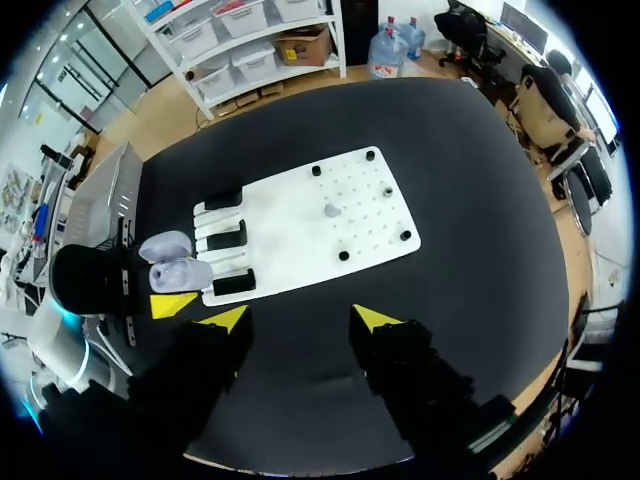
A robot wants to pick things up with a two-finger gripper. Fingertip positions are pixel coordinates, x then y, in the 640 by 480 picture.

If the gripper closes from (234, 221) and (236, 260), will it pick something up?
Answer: Yes

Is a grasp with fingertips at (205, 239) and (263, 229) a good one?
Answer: No

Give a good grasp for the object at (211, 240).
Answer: [[230, 226], [235, 256]]

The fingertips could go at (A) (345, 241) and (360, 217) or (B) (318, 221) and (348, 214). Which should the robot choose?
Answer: B

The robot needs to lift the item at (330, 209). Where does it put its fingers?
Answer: [[325, 230], [339, 206]]

